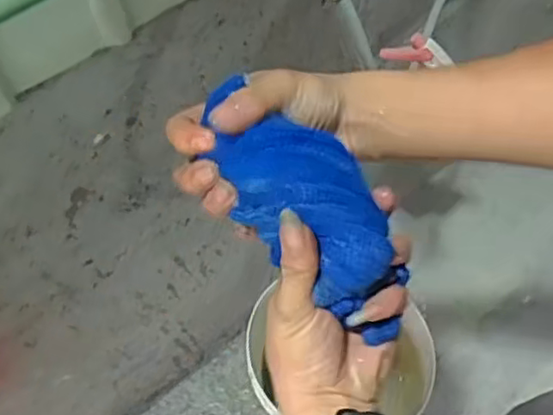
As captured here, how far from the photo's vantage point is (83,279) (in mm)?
798

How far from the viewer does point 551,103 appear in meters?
0.404

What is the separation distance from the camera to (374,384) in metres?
0.374

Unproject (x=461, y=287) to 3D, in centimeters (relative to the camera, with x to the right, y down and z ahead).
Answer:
(39.7, 17.1, 137.2)

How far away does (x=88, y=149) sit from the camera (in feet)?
2.056

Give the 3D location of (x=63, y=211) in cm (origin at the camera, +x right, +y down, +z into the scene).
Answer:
(-21.9, 0.4, 67.1)

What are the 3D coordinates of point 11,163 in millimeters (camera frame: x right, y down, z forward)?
(-234, -39, 579)

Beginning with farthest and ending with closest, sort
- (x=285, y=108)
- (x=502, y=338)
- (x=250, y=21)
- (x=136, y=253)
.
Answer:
(x=502, y=338), (x=136, y=253), (x=250, y=21), (x=285, y=108)

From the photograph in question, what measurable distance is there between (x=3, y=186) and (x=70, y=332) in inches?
13.08

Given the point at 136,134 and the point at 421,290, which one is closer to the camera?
the point at 136,134

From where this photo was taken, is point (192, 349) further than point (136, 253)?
Yes

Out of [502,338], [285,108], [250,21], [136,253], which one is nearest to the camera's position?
[285,108]

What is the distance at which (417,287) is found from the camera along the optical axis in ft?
4.483

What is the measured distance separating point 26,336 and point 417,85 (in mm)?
603

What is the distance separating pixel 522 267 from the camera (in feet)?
4.492

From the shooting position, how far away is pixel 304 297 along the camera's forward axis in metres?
0.346

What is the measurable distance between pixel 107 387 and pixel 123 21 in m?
0.722

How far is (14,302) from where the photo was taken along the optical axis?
732 mm

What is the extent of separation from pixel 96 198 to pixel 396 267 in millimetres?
415

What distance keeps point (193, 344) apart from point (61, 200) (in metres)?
0.579

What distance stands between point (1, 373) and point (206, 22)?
515 mm

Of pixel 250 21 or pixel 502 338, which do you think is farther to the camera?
pixel 502 338

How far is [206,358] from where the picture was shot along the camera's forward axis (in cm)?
130.5
